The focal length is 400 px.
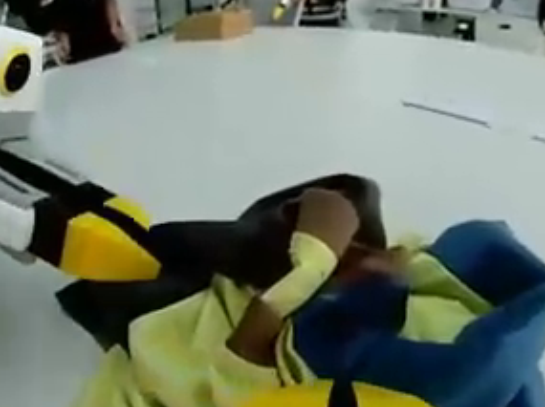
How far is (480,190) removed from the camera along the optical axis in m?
0.291

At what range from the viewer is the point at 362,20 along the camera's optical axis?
8.859 feet

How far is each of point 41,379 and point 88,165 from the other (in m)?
0.314

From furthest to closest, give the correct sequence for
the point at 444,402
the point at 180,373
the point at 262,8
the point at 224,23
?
the point at 262,8
the point at 224,23
the point at 180,373
the point at 444,402

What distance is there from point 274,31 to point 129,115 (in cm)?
89.0

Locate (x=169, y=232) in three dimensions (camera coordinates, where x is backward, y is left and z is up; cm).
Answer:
(-20.2, 5.3, -1.5)

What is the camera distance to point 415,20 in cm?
269.3

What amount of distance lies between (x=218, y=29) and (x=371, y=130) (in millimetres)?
1051

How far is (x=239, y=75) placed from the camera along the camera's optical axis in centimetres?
74.2

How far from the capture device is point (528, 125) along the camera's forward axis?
397 millimetres

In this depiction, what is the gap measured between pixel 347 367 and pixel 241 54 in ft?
3.073

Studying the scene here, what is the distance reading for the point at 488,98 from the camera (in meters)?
0.491

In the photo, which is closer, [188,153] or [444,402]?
[444,402]

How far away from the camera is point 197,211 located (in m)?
0.313

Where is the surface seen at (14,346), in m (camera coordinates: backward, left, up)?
(-0.196, 0.157, -0.084)

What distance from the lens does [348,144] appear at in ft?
1.306

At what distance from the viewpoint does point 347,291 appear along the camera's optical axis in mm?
137

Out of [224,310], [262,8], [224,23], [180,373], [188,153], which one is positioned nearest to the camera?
[180,373]

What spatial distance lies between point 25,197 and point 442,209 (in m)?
0.261

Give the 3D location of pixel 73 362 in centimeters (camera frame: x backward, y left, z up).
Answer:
(-18.2, 10.6, -8.2)

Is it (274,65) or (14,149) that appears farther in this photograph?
(274,65)

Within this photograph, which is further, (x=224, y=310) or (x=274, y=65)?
(x=274, y=65)

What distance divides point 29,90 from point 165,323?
0.495 feet
